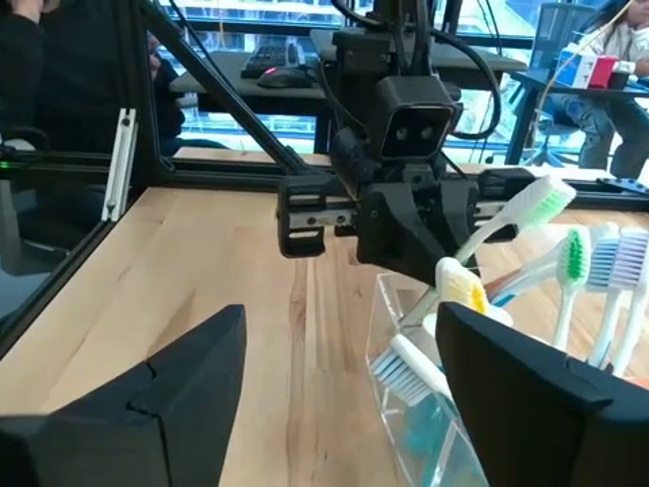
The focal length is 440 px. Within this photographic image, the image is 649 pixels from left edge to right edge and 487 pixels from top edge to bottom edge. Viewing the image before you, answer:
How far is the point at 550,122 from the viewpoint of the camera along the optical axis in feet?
9.104

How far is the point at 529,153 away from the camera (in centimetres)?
266.7

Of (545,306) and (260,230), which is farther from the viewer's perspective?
(260,230)

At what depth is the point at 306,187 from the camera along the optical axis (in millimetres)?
291

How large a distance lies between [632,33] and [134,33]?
2.525 meters

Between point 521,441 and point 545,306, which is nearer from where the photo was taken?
point 521,441

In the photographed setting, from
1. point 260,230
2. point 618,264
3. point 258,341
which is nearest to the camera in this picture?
point 618,264

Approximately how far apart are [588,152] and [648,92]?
0.622m

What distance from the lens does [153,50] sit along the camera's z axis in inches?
20.96

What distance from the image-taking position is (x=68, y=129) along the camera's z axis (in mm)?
714

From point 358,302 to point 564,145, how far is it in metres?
2.913

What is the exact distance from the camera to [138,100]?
0.545 m

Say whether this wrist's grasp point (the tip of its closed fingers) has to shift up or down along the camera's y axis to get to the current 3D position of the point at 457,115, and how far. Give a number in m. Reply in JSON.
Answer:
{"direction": "up", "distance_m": 0.101}

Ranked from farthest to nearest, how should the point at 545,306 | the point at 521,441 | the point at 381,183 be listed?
the point at 545,306, the point at 381,183, the point at 521,441

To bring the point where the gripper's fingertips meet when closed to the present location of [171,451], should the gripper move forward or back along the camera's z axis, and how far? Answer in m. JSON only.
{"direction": "back", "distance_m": 0.050}

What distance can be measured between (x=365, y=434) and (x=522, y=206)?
173 millimetres

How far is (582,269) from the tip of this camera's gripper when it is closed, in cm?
15.2

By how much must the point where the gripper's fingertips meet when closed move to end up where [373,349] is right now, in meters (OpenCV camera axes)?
(0.034, 0.068, 0.248)

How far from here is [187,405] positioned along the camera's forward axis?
0.212ft

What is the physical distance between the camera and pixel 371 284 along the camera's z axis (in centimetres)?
44.0

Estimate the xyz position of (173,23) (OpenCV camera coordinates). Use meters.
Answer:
(-0.181, -0.263, 0.511)

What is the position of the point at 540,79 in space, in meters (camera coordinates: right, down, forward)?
(1.061, -0.810, 2.173)

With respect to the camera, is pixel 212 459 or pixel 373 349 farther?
pixel 373 349

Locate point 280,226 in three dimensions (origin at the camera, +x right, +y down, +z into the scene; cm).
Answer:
(-3.0, -1.2, 29.9)

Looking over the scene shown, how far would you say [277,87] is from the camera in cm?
94.6

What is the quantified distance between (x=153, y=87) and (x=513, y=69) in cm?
80.4

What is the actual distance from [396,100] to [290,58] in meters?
0.887
